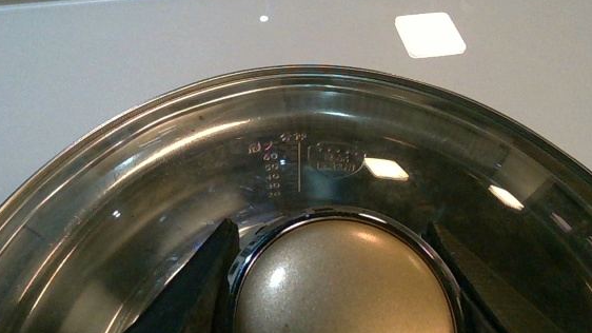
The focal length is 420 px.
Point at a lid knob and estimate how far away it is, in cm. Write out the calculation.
Pixel: (343, 311)
Opposite edges: (235, 307), (452, 307)
Size in pixels = 452 - 235 = 217 px
Real size ≈ 3.9 cm
Depth = focal length × real size / size in pixels = 420 × 3.9 / 217 = 7.5 cm
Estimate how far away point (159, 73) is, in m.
0.41
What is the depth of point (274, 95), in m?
0.19
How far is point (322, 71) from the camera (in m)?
0.19
